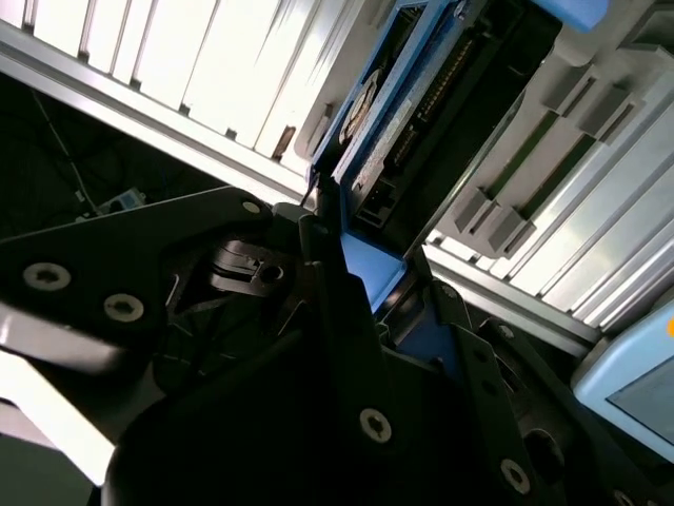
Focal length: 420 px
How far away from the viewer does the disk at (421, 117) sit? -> Roughly 120 millimetres from the viewpoint.
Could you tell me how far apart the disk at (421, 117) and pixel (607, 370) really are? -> I'd say 393 millimetres.
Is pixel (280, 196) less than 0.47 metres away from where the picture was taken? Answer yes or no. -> Yes
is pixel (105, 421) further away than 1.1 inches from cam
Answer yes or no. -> Yes
